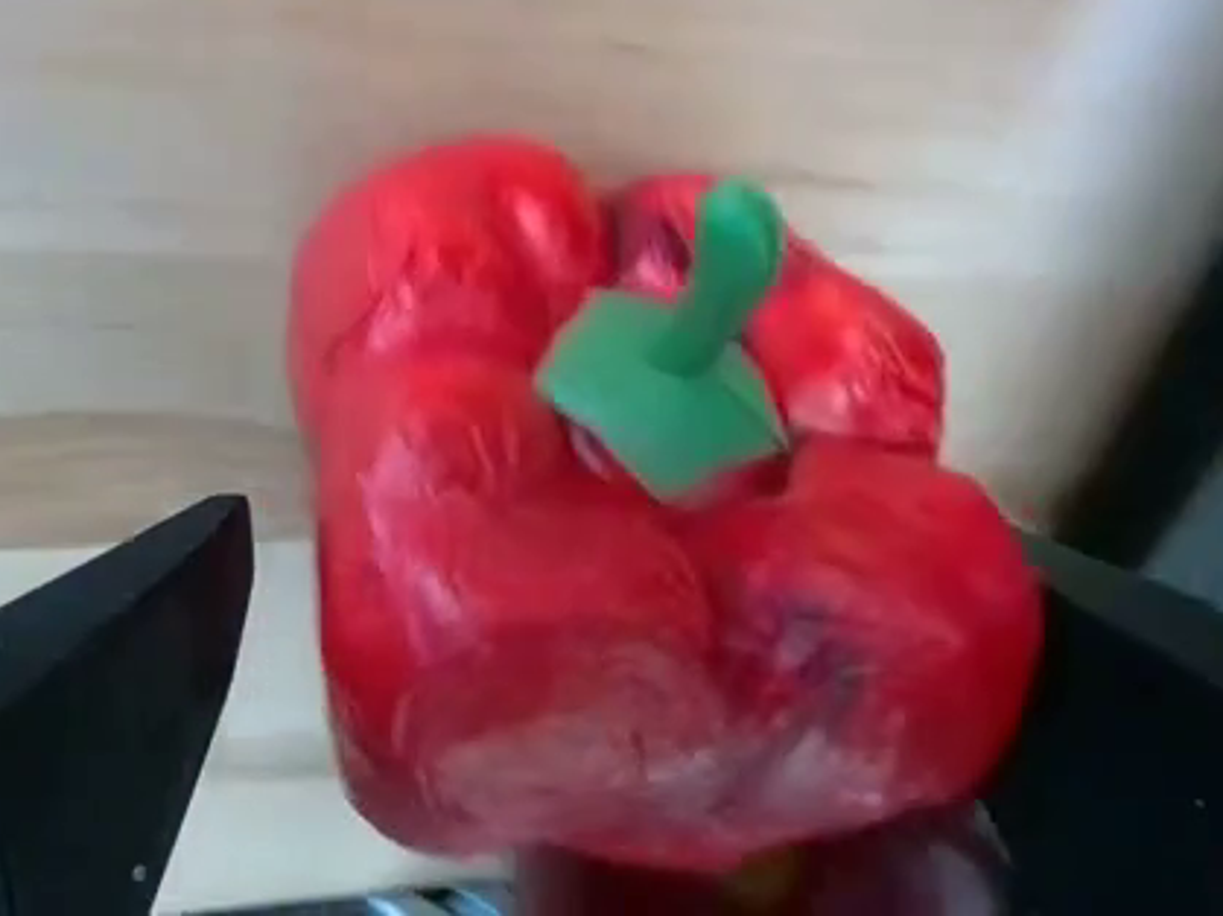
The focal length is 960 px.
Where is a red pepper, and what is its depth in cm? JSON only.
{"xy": [678, 684], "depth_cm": 7.0}
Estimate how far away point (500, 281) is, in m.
0.086
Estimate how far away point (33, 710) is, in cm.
6.5
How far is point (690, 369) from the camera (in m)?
0.078
